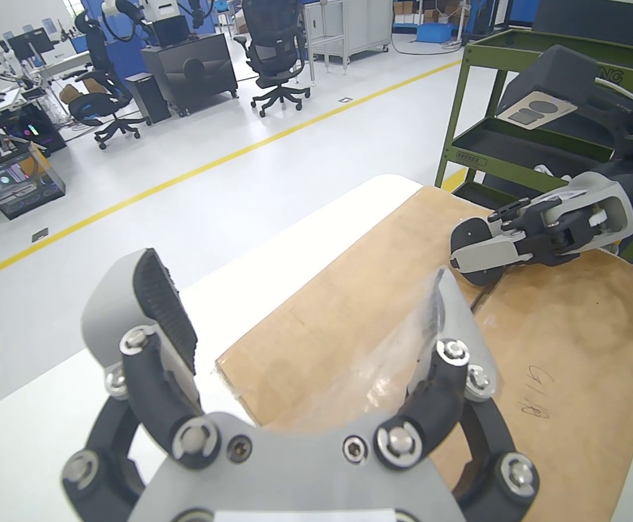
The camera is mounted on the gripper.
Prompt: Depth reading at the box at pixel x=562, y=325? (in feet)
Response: 0.7 feet

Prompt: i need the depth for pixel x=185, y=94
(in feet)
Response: 9.7 feet

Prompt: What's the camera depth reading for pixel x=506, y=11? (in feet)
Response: 13.0 feet

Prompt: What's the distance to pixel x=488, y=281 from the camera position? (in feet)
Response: 0.8 feet

